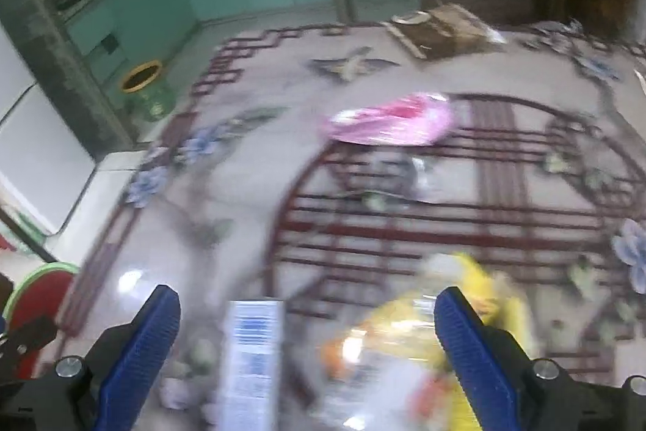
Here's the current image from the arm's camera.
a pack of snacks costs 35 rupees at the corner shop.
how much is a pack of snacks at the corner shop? it costs 35 rupees.
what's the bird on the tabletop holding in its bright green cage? the cage-like pattern on the tabletop isn't green, its lines are dark reddish brown.
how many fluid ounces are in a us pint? there are 16 us fluid ounces in a us pint.
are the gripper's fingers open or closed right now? they're open, with a wide gap between them.
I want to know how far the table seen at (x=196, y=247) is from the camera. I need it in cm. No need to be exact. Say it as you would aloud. Thirty-eight centimetres
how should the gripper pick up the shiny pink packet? pinch it gently so the thin wrapper and whatever's inside don't get crushed.
